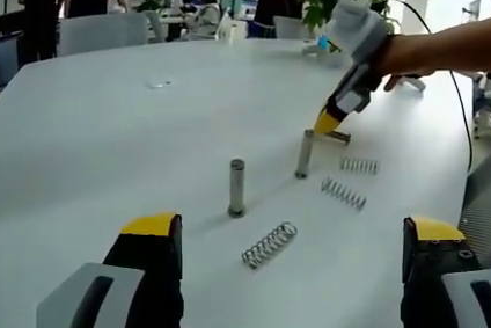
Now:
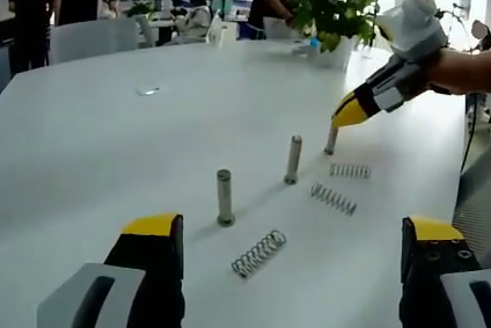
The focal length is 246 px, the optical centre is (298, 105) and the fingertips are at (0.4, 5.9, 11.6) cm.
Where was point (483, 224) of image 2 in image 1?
[488, 224]
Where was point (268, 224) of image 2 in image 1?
[279, 215]
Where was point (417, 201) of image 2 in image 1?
[424, 198]
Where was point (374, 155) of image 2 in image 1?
[383, 152]
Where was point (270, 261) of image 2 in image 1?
[280, 253]
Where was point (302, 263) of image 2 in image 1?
[311, 257]
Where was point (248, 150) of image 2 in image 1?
[257, 144]
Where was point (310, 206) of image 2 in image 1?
[320, 200]
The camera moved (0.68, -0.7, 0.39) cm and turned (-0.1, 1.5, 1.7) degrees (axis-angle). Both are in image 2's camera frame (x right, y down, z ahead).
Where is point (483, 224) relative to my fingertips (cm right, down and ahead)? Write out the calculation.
In image 1: (488, 224)
Lens distortion: too large to triangulate
Depth by eye: about 19.5 cm
Right of the camera: about 21.0 cm
Down from the camera: about 13.4 cm
From the fingertips = (right, down, depth) - fingertips = (21.0, 13.4, 19.5) - (0.4, 5.9, 11.6) = (20.6, 7.5, 7.9) cm
Between the fingers? no
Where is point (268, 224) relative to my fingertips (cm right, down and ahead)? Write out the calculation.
In image 1: (279, 215)
Lens distortion: too large to triangulate
Depth by eye: about 21.4 cm
Right of the camera: about -2.9 cm
Down from the camera: about 11.3 cm
From the fingertips = (right, down, depth) - fingertips = (-2.9, 11.3, 21.4) - (0.4, 5.9, 11.6) = (-3.3, 5.4, 9.8) cm
Between the fingers? no
